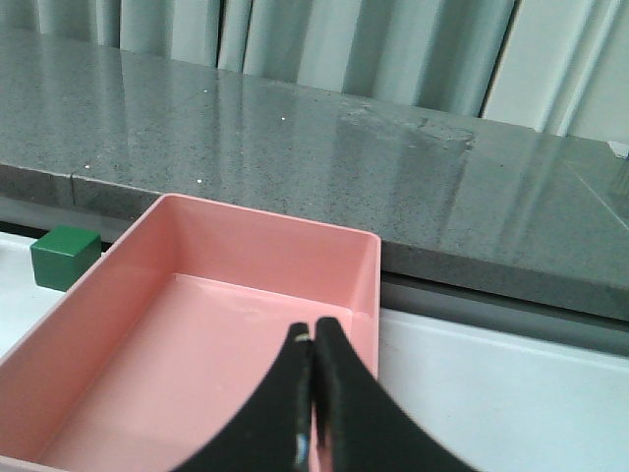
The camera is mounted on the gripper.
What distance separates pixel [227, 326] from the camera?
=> ~0.502 m.
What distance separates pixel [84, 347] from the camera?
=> ~0.392 m.
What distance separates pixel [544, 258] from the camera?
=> ~0.561 m.
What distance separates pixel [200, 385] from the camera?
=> ~0.430 m.
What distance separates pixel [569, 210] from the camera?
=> ~0.705 m.
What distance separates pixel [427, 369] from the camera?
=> ~0.503 m.
